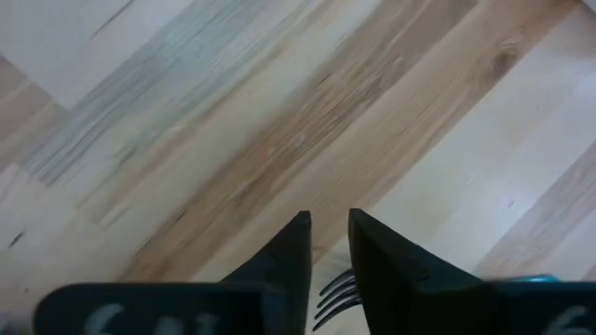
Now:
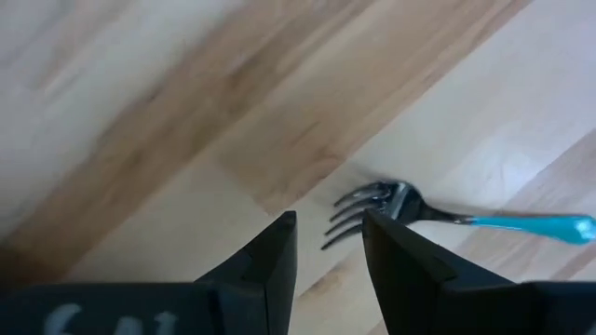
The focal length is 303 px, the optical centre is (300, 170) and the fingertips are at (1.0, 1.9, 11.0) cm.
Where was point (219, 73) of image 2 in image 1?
[227, 197]
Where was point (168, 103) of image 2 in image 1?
[190, 221]
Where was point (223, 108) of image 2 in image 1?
[231, 221]
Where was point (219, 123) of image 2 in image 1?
[228, 232]
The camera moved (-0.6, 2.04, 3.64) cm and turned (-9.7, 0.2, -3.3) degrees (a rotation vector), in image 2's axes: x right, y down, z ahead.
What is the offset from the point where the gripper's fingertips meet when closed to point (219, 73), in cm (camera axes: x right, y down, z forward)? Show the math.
In image 1: (227, 197)
Lens distortion: small
Without the rotation = (227, 197) rotated by (9.7, -0.2, 3.3) degrees = (226, 141)
Shift in y = 141 - 73 = 68 px
Pixels from centre = 141 - 170 = -29 px
Depth = (focal length * move down - pixels from centre * move ahead) / shift = (303 * 2.04 - (-29) * 3.64) / 68 = (618.12 - (-105.56)) / 68 = 723.68 / 68 = 10.6 cm
Right of the camera = (x - centre x) * depth / focal length = (219 - 300) * 10.6 / 303 = -2.8 cm
Down from the camera = (y - centre y) * depth / focal length = (73 - 170) * 10.6 / 303 = -3.4 cm
From the fingertips = (right, down, depth) - fingertips = (-2.8, -3.4, 10.6) - (1.0, 1.9, 11.0) = (-3.8, -5.3, -0.4) cm
Would the fingertips close on that exact spot? no
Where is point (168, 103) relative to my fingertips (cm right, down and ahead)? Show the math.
In image 1: (190, 221)
Lens distortion: small
Without the rotation = (190, 221) rotated by (9.7, -0.2, 3.3) degrees = (189, 163)
Shift in y = 163 - 103 = 60 px
Pixels from centre = 163 - 170 = -7 px
Depth = (focal length * move down - pixels from centre * move ahead) / shift = (303 * 2.04 - (-7) * 3.64) / 60 = (618.12 - (-25.48)) / 60 = 643.6 / 60 = 10.7 cm
Right of the camera = (x - centre x) * depth / focal length = (168 - 300) * 10.7 / 303 = -4.7 cm
Down from the camera = (y - centre y) * depth / focal length = (103 - 170) * 10.7 / 303 = -2.4 cm
From the fingertips = (right, down, depth) - fingertips = (-4.7, -2.4, 10.7) - (1.0, 1.9, 11.0) = (-5.7, -4.3, -0.3) cm
Would the fingertips close on that exact spot? no
